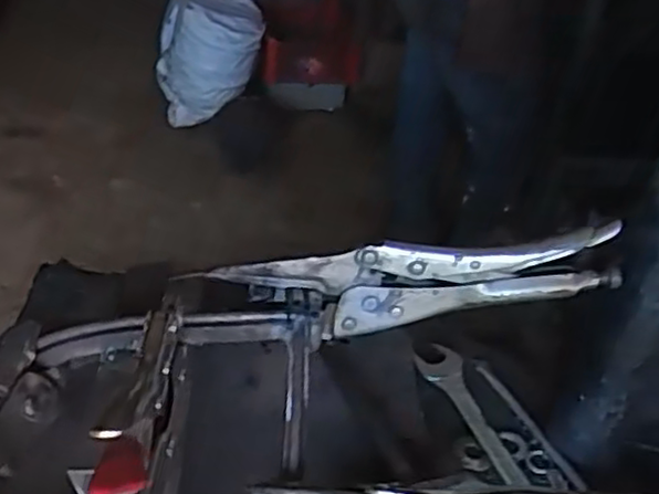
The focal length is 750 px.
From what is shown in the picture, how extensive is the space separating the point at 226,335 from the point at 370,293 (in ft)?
0.254

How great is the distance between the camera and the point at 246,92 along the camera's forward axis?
242.4 centimetres

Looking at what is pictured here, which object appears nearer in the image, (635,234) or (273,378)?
(635,234)

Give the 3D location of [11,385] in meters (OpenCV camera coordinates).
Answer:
(-0.147, 0.064, 0.344)

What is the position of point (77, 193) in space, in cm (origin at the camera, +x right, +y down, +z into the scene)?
(-71.6, -15.1, 212.6)

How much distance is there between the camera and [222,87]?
2.407 metres

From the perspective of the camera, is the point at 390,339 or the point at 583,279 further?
the point at 390,339

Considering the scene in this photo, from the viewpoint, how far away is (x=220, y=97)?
243.4cm

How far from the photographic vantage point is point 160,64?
2.496 m

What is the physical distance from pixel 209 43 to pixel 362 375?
2028mm

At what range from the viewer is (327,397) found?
1.638 ft

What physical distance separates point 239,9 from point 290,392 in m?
2.389

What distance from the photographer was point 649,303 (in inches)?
16.31

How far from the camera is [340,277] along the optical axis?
1.260ft

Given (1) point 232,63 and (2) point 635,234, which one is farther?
(1) point 232,63

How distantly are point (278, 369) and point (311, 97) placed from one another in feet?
6.962

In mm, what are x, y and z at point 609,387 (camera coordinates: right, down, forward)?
(169, 84, 452)

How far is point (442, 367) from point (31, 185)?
1.873 m

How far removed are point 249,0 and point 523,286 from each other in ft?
7.943

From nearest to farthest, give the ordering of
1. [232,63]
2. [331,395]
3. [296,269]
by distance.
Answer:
[296,269]
[331,395]
[232,63]

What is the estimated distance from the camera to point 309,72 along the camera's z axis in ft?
8.176

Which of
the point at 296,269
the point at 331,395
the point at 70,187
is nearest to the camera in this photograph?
the point at 296,269

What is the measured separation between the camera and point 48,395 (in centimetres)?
36.0
